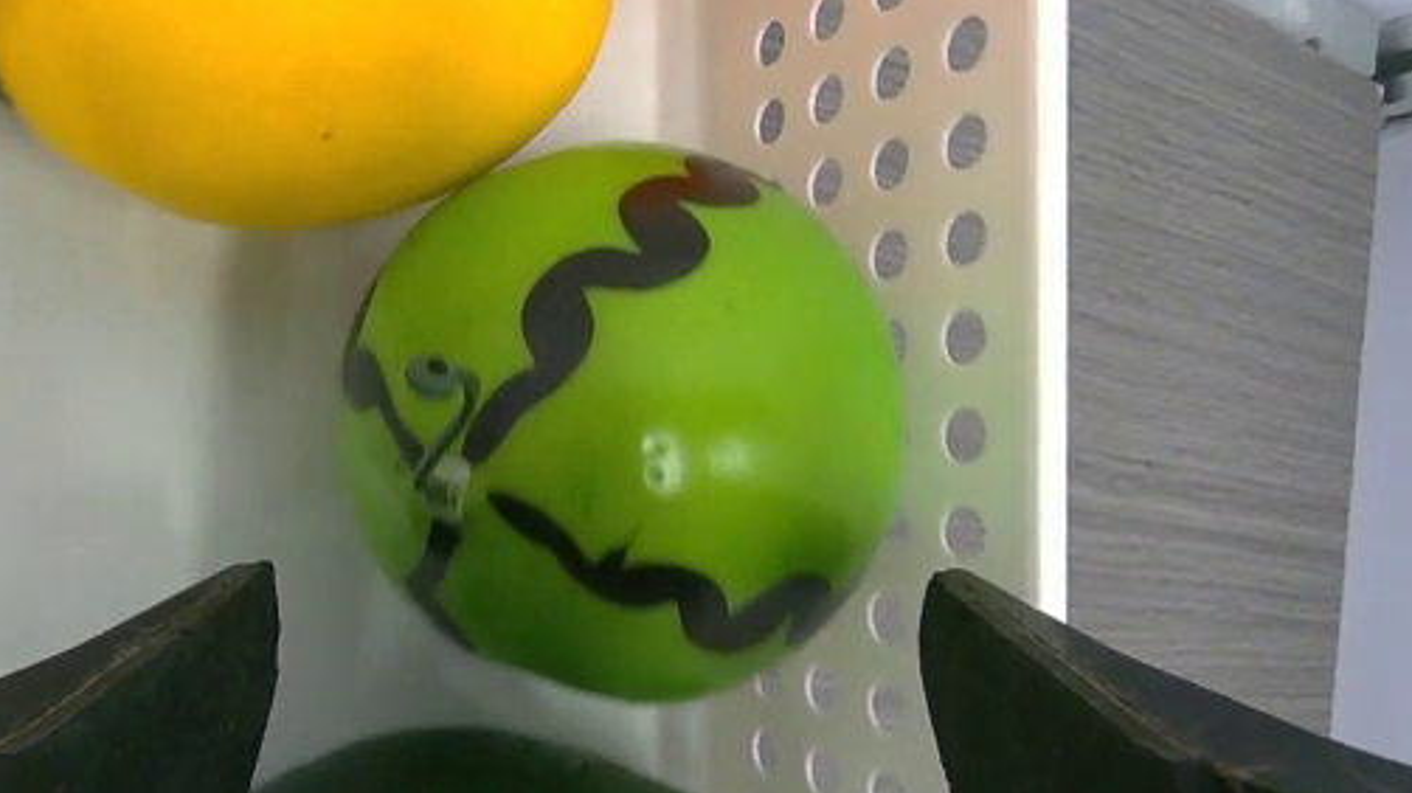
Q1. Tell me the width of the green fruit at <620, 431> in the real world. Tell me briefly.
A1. For the green fruit at <620, 431>, the width is 79mm.

